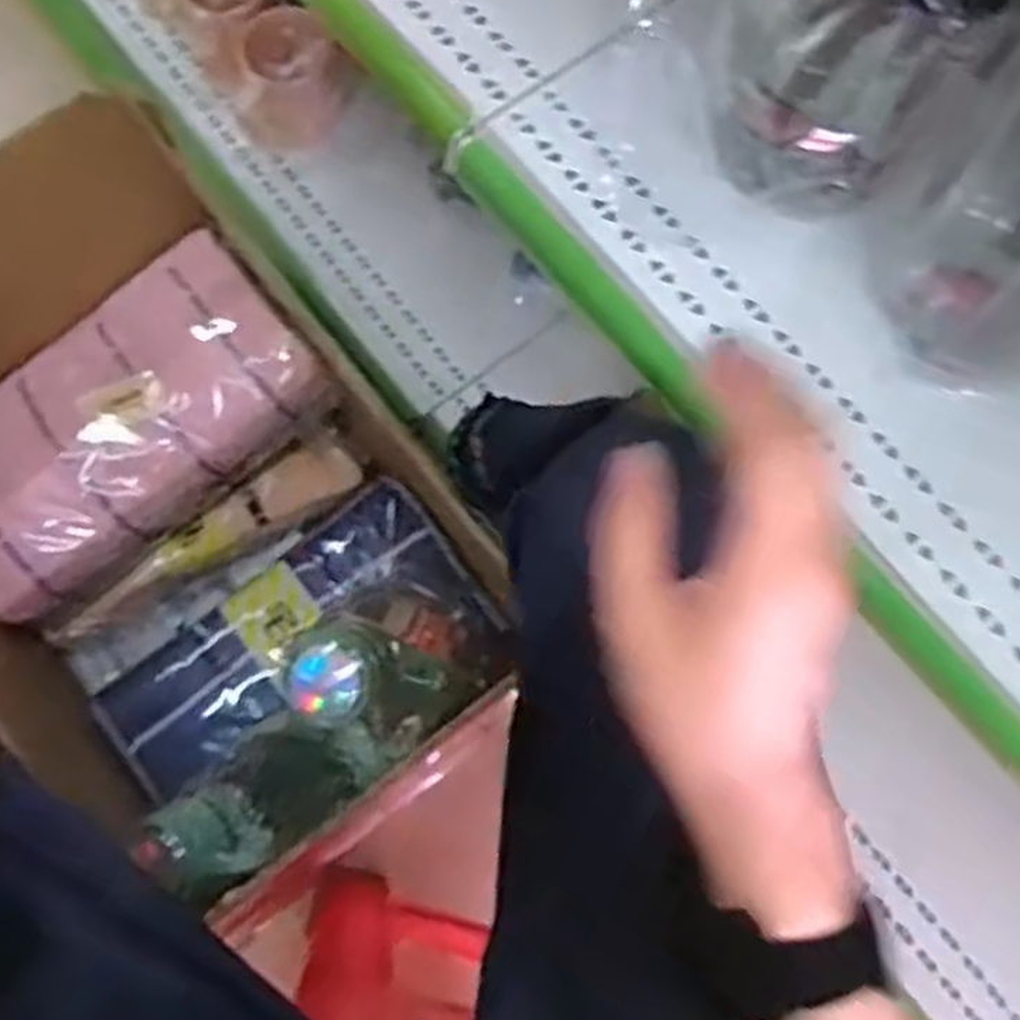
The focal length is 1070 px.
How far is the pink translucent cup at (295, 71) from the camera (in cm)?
103.9
